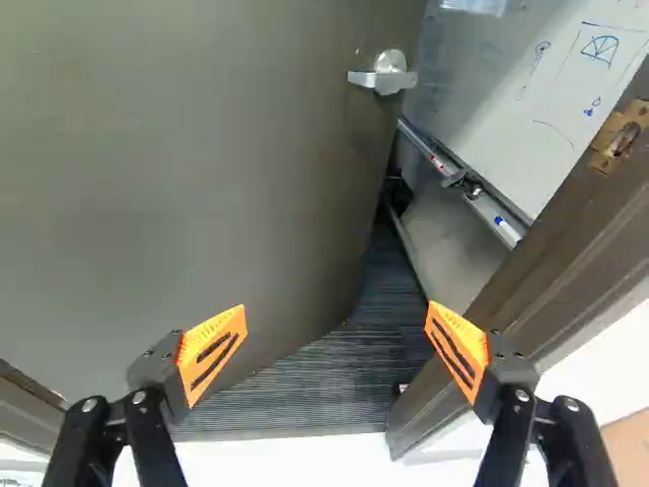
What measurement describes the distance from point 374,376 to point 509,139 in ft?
3.362

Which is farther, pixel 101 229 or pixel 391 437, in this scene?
pixel 391 437

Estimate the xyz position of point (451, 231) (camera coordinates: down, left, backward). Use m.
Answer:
(-0.112, -0.599, -1.220)

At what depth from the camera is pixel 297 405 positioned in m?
0.943

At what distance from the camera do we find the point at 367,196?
0.748 metres

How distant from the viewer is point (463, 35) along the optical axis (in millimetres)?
990

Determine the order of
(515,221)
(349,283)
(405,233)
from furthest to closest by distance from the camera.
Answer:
(405,233)
(349,283)
(515,221)

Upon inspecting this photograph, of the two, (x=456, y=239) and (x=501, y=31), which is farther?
(x=456, y=239)

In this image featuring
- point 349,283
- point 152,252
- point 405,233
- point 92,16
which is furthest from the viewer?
point 405,233

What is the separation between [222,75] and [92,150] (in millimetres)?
231

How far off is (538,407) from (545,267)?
0.962ft

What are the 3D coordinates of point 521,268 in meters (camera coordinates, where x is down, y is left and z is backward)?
(0.022, -0.282, -0.359)

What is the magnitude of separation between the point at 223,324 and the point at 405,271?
4.827 feet

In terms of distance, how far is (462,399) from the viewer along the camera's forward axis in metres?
0.478

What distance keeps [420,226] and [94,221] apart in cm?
149.5

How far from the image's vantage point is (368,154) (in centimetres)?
64.9

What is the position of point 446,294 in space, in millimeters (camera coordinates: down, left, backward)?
(207, -574, -1222)

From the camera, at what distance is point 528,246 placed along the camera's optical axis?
35.2 cm

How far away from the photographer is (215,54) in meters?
0.367

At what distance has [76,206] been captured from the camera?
0.391 m

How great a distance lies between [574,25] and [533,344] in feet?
2.574

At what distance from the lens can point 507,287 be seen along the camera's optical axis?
1.255ft
